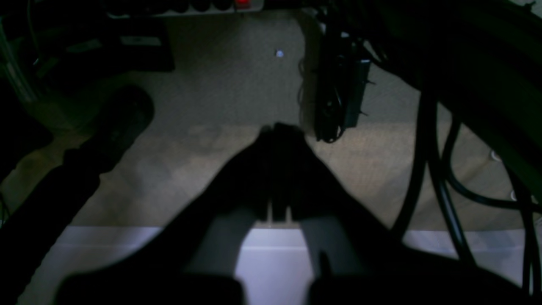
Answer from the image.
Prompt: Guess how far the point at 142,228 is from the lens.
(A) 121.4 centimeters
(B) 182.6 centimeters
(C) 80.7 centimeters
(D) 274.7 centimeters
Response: A

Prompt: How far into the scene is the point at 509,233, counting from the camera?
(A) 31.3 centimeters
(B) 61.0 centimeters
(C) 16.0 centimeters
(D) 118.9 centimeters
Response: D

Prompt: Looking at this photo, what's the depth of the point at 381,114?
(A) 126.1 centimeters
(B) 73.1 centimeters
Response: B

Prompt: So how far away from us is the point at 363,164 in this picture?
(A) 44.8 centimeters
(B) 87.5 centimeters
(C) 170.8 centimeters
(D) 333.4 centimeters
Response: B

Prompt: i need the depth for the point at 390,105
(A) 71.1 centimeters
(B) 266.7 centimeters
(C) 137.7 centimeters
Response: A

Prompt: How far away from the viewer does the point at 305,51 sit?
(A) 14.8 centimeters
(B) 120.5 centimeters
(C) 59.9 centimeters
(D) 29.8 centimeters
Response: C

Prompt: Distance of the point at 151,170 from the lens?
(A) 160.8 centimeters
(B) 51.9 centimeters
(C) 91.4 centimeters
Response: C

